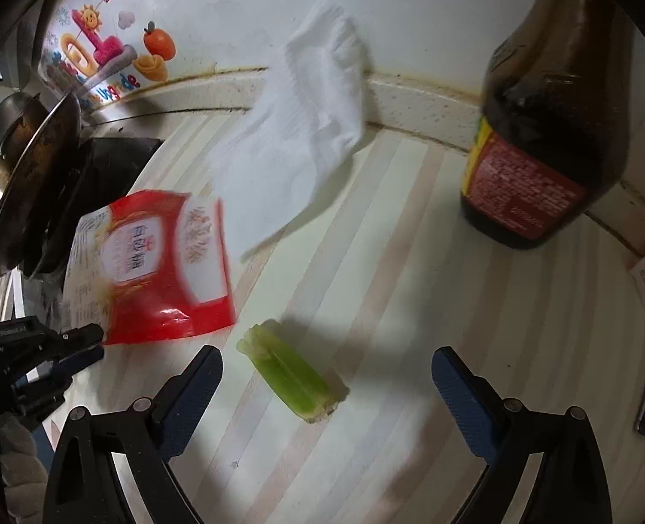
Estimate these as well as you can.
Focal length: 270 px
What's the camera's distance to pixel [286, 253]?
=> 17.0 centimeters
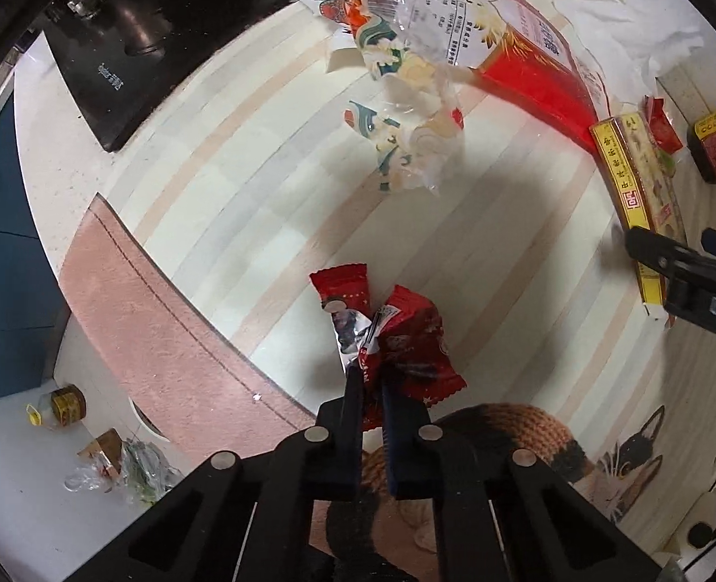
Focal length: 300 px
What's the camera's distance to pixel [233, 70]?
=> 14.2 centimeters
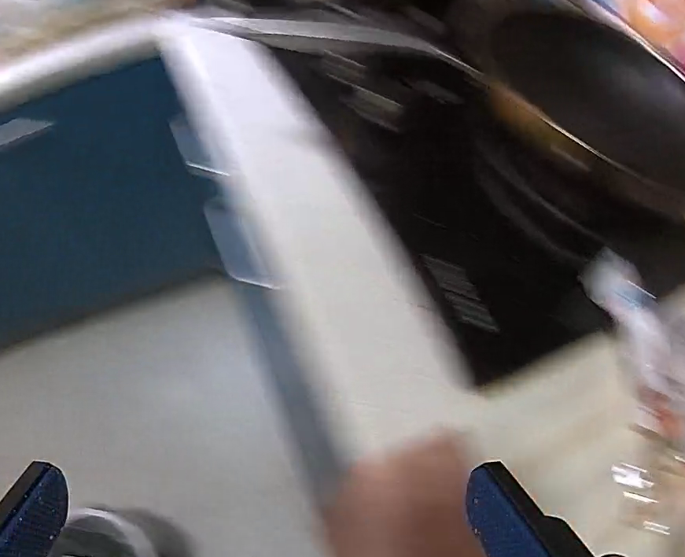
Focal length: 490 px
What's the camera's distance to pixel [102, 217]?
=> 93.6 centimeters
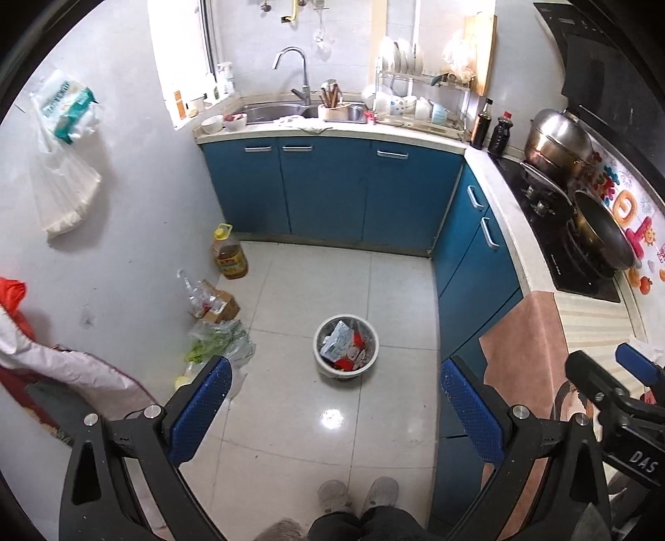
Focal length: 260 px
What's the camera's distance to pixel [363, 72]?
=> 100.4 centimeters
